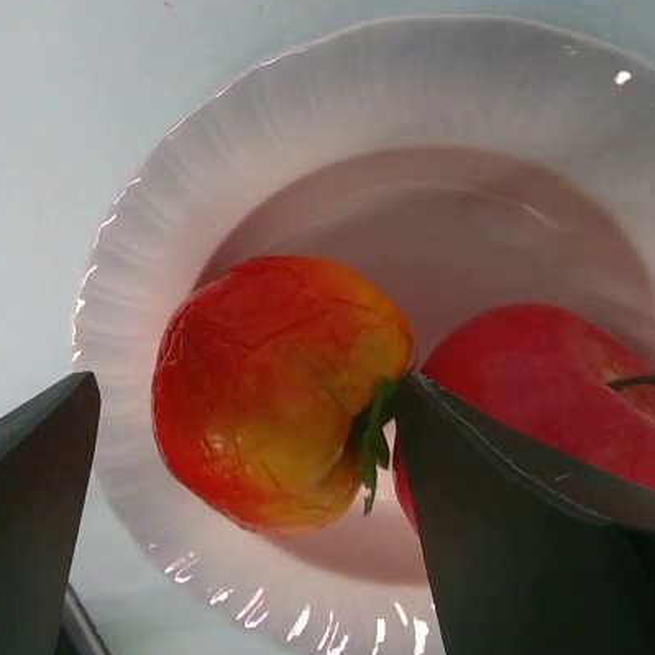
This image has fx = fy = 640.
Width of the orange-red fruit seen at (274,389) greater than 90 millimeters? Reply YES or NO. NO
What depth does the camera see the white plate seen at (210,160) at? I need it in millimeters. 175 millimeters
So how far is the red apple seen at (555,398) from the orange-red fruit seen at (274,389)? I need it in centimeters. 6.6 centimeters
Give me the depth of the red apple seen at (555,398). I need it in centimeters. 14.8 centimeters
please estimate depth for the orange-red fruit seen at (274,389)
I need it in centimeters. 14.0 centimeters
